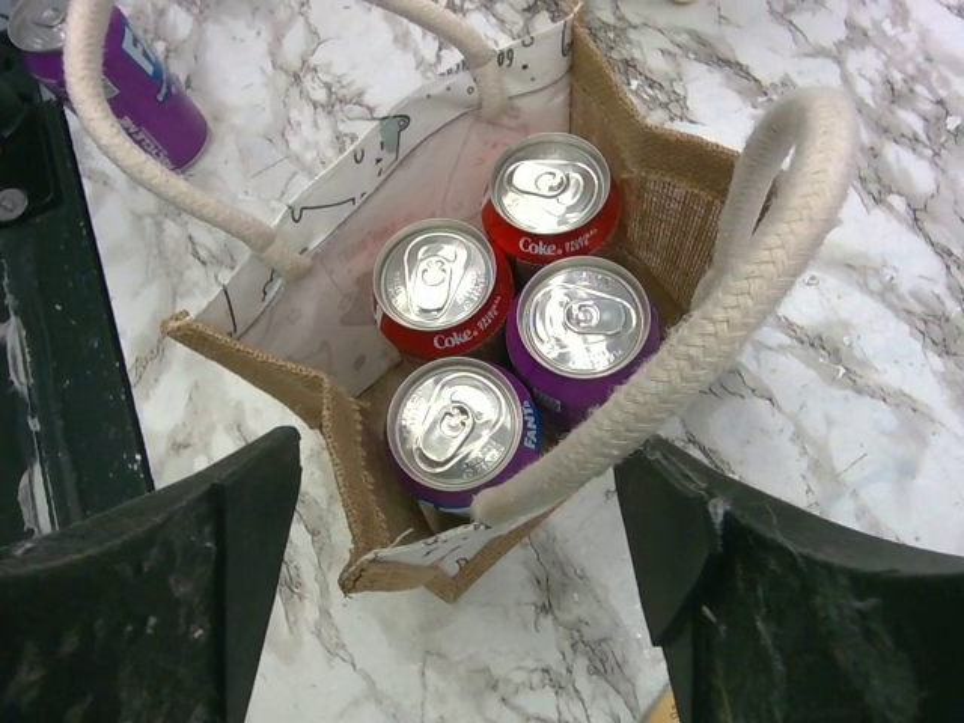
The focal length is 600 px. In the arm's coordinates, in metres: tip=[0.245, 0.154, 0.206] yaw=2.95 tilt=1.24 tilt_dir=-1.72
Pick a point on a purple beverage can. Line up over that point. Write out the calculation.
Purple beverage can: at (463, 430)
Where the gripper would land: (488, 488)
Error right in the picture ~ -0.009 m
Error up in the picture ~ 0.023 m
Picture right, in the arm's axes = (cos(yaw), sin(yaw)) = (cos(2.95), sin(2.95)) = (-0.982, 0.190)
Picture up, in the arm's axes = (-sin(yaw), cos(yaw)) = (-0.190, -0.982)
Move = error right * picture right + error up * picture up = -0.009 * (-0.982, 0.190) + 0.023 * (-0.190, -0.982) = (0.004, -0.024) m
Goal = tip + move = (0.245, 0.154) + (0.004, -0.024) = (0.249, 0.130) m
Length of the move = sqrt(0.004**2 + (-0.024)**2) = 0.024 m
Already lined up (within 0.02 m)? 0.024 >= 0.02, so no
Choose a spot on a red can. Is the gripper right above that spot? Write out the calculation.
Red can: at (443, 286)
Where the gripper would land: (488, 488)
Error right in the picture ~ -0.017 m
Error up in the picture ~ 0.084 m
Picture right, in the arm's axes = (cos(yaw), sin(yaw)) = (cos(2.95), sin(2.95)) = (-0.982, 0.190)
Picture up, in the arm's axes = (-sin(yaw), cos(yaw)) = (-0.190, -0.982)
Move = error right * picture right + error up * picture up = -0.017 * (-0.982, 0.190) + 0.084 * (-0.190, -0.982) = (0.001, -0.086) m
Goal = tip + move = (0.245, 0.154) + (0.001, -0.086) = (0.246, 0.068) m
Length of the move = sqrt(0.001**2 + (-0.086)**2) = 0.086 m
Lined up (within 0.02 m)? 0.086 >= 0.02, so no
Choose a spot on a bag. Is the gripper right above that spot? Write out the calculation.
Bag: at (289, 324)
Where the gripper would land: (488, 488)
Error right in the picture ~ -0.089 m
Error up in the picture ~ 0.074 m
Picture right, in the arm's axes = (cos(yaw), sin(yaw)) = (cos(2.95), sin(2.95)) = (-0.982, 0.190)
Picture up, in the arm's axes = (-sin(yaw), cos(yaw)) = (-0.190, -0.982)
Move = error right * picture right + error up * picture up = -0.089 * (-0.982, 0.190) + 0.074 * (-0.190, -0.982) = (0.073, -0.090) m
Goal = tip + move = (0.245, 0.154) + (0.073, -0.090) = (0.318, 0.064) m
Length of the move = sqrt(0.073**2 + (-0.090)**2) = 0.116 m
Lined up (within 0.02 m)? 0.116 >= 0.02, so no
